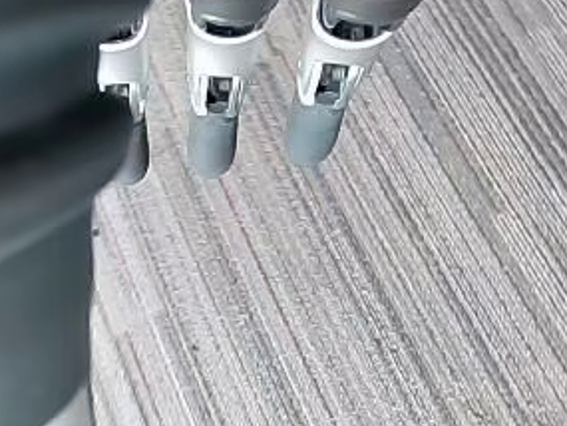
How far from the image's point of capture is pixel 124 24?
2.54 inches

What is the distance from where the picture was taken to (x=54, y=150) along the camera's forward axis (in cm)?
6.0

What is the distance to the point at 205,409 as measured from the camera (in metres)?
0.585

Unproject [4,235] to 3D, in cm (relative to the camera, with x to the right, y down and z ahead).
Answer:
(-2.8, 0.2, 5.7)

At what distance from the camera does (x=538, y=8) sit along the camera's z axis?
0.565 metres

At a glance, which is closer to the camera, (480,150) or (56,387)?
(56,387)

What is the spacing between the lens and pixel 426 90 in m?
0.574

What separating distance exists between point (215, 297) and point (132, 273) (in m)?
0.097

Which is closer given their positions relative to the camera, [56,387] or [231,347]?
[56,387]

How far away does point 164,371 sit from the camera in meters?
0.598

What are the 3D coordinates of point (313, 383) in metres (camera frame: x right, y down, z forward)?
(0.026, 0.157, 0.567)

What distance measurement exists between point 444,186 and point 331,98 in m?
0.419

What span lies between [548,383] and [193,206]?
339 millimetres

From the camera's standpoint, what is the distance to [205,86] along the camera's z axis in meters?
0.164

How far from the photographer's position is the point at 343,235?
0.575 metres

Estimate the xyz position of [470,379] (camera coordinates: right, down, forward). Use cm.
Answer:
(15.2, 14.0, 54.4)

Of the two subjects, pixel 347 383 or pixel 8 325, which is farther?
pixel 347 383

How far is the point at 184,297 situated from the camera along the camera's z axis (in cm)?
60.1

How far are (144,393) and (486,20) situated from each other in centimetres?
47.3

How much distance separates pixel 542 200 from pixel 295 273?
212mm

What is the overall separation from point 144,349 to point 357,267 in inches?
9.04
